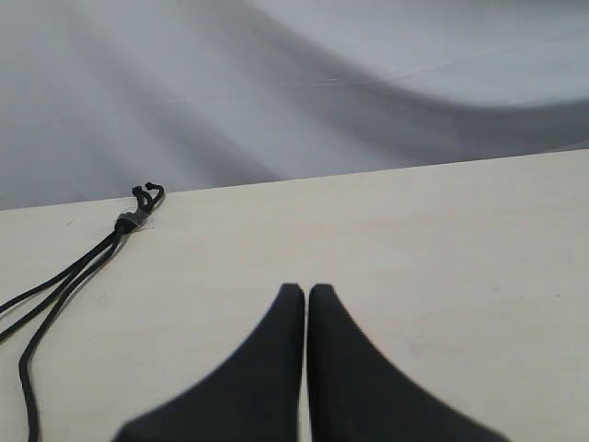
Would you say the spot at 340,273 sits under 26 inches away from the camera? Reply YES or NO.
YES

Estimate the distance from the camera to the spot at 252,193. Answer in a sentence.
The picture puts the spot at 252,193 at a depth of 27.3 inches.

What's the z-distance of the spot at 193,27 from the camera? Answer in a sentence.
From the lens, the spot at 193,27 is about 34.1 inches away.

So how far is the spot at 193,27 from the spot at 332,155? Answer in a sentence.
The segment joining the spot at 193,27 and the spot at 332,155 has a length of 15.1 inches.

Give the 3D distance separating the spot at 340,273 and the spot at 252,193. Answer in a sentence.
The segment joining the spot at 340,273 and the spot at 252,193 has a length of 10.2 inches.

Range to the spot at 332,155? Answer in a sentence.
The picture puts the spot at 332,155 at a depth of 39.7 inches.

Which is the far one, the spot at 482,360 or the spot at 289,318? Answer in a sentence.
Between the spot at 289,318 and the spot at 482,360, the one that lies farther from the camera is the spot at 482,360.

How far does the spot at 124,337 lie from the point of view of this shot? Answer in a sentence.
Measured from the camera, the spot at 124,337 is 17.3 inches away.

